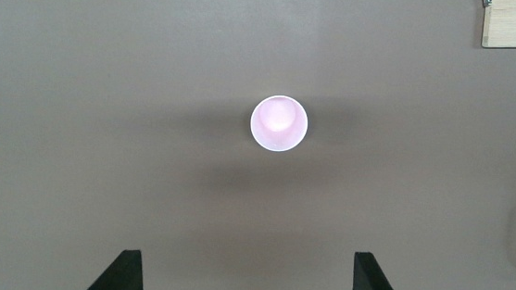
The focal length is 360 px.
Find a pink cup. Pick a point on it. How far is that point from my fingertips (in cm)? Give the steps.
Where the fingertips would meet: pixel (249, 260), depth ≈ 16.4 cm
Pink cup: pixel (279, 119), depth ≈ 55.6 cm
Forward = object depth - fingertip depth = 55.6 - 16.4 = 39.2 cm
Right of the fingertips ≈ 2.1 cm
Down from the fingertips ≈ -6.9 cm
Distance = √(forward² + right² + down²) = √(39.2² + 2.1² + (-6.9)²) = 39.9 cm
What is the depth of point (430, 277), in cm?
62.4
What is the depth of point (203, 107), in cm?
55.1
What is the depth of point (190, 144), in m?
0.562
